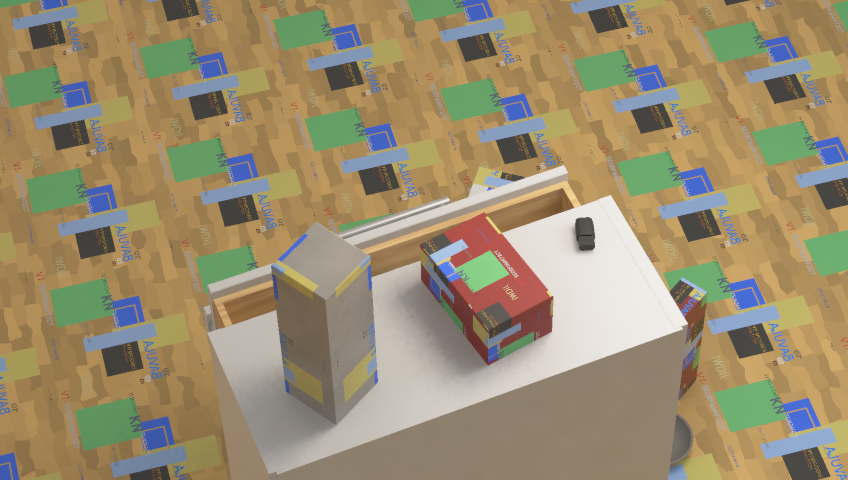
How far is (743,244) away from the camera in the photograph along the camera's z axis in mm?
3003

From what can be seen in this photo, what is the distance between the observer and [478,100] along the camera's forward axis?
3166 mm

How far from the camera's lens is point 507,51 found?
3.22m

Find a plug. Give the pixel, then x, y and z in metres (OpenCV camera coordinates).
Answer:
(585,233), at (0.172, -0.007, 2.409)

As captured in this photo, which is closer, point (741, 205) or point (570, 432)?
point (570, 432)

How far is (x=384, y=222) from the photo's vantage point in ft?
8.21

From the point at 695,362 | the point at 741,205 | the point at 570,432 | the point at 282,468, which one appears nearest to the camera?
the point at 282,468

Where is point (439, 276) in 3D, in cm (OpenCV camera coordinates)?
(1.6, 3.8, 233.2)

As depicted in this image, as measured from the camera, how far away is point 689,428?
280.3cm

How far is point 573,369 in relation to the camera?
2.32 meters

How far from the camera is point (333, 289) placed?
211.8cm

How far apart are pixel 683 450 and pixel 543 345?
52.2 centimetres

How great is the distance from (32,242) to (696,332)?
2.967 feet

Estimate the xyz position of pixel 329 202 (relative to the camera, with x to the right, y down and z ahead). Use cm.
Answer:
(-12.8, -5.1, 306.0)

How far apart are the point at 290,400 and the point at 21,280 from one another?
801 mm

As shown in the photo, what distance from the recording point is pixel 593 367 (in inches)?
91.87

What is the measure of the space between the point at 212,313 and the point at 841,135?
1071 mm

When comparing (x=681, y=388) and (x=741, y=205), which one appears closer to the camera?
(x=681, y=388)
